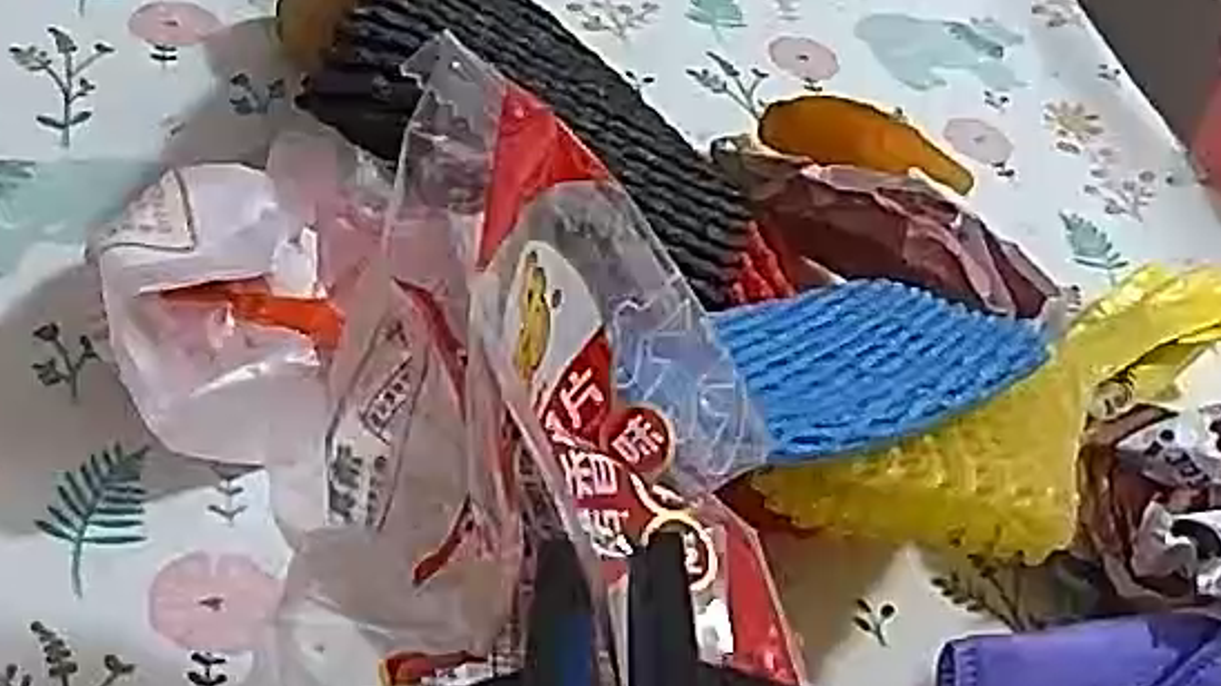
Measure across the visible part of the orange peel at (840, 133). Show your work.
True size ≈ 5.3 cm
Endpoints: (759, 116), (964, 160)
Size in pixels = √((964 − 759)² + (160 − 116)²) = 210 px
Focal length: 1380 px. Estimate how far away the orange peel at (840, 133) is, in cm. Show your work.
Depth = focal length × true size ÷ size in pixels = 1380 × 5.3 ÷ 210 = 34.8 cm
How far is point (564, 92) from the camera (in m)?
0.284
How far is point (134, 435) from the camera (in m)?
0.241
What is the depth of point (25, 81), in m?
0.303
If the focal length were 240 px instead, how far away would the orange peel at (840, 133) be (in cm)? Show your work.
Depth = focal length × true size ÷ size in pixels = 240 × 5.3 ÷ 210 = 6.1 cm
